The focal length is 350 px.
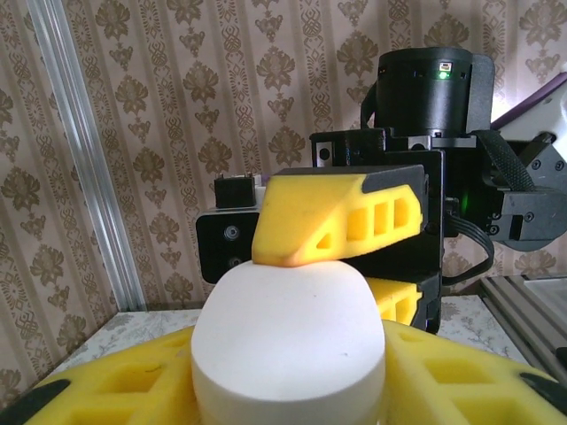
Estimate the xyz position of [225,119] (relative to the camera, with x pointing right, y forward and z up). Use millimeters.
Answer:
(-113, 638, 172)

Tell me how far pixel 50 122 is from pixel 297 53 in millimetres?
466

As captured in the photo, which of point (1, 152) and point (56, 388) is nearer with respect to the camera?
point (56, 388)

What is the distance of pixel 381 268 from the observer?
157 millimetres

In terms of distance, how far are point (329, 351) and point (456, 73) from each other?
0.660 feet

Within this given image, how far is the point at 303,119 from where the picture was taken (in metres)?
0.616

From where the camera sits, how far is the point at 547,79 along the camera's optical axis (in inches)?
21.37

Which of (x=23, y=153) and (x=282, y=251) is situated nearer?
(x=282, y=251)

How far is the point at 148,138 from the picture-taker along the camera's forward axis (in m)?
0.673

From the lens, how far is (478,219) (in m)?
0.235

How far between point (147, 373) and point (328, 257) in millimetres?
53

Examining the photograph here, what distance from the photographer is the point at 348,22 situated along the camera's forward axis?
0.565 metres

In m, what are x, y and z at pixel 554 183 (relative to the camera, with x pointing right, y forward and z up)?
(0.175, 0.223, 0.019)

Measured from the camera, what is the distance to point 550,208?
21.6 cm

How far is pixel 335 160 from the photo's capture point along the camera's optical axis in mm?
168

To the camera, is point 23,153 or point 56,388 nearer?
point 56,388

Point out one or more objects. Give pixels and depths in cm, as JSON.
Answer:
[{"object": "case", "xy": [288, 328], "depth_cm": 6.8}]

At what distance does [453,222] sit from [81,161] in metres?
0.707
